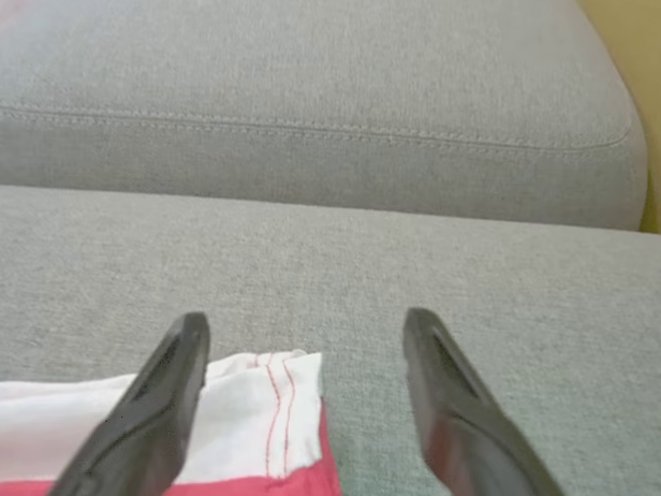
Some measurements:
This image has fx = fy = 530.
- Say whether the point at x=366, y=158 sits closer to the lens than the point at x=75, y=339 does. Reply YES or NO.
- NO.
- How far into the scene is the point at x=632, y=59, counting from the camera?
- About 0.492 m.
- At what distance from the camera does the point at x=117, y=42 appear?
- About 0.409 m.
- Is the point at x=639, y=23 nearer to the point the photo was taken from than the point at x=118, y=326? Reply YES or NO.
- NO.
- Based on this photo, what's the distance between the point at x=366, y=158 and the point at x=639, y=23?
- About 0.306 m.
